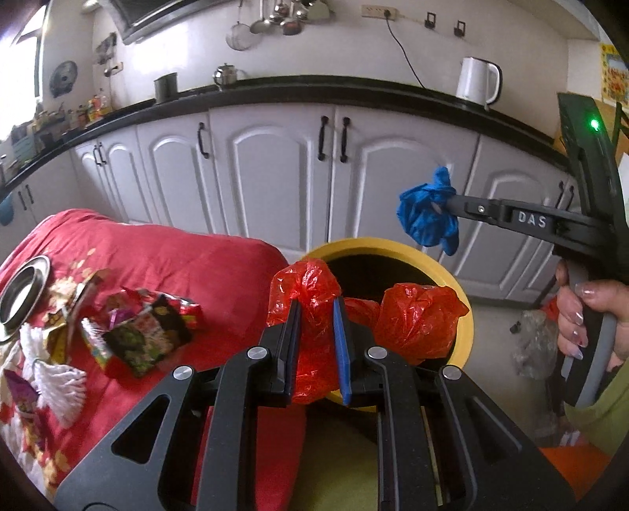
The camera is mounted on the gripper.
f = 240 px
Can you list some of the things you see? I can see a yellow-rimmed bin, a red plastic bag, a pile of wrappers, a white bundle of string, a white kettle, cabinets and another hand-held gripper holding something blue.
Determine whether the spot at pixel (325, 385) or the spot at pixel (451, 267) is closer to the camera. the spot at pixel (325, 385)
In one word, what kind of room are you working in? Kitchen
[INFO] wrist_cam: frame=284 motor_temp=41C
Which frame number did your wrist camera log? The wrist camera logged frame 284.
Nearer to camera: the spot at pixel (212, 397), or the crumpled red plastic bag at pixel (310, 314)? the spot at pixel (212, 397)
From this vantage point, how far off is the spot at pixel (399, 361), in cm? around 7.4cm
Find the depth of the spot at pixel (265, 397). In cm, please. around 6.6cm
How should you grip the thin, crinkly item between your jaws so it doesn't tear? Gently, with light even pressure.
